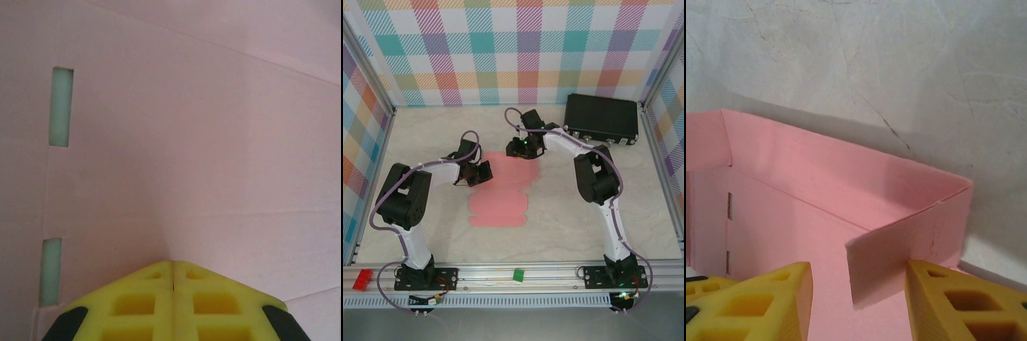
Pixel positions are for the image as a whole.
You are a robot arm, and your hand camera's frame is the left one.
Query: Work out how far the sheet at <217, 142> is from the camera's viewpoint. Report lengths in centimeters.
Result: I'd estimate 9.5cm.
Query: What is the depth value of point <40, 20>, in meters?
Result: 0.065m or so.
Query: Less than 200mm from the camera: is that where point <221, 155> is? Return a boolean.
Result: true
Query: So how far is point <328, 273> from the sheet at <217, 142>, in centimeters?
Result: The distance is about 9.5cm.
